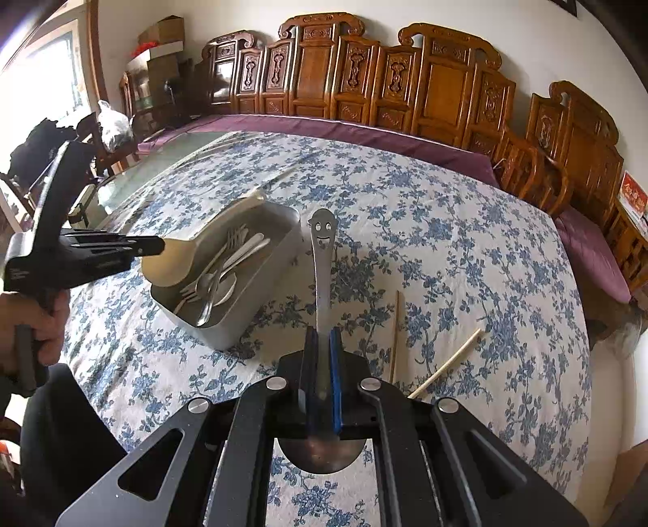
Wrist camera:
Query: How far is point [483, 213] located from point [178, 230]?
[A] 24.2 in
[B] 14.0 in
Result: A
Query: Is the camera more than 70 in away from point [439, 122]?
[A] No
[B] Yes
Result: A
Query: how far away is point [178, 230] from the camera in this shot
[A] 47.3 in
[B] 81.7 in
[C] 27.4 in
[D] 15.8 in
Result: D
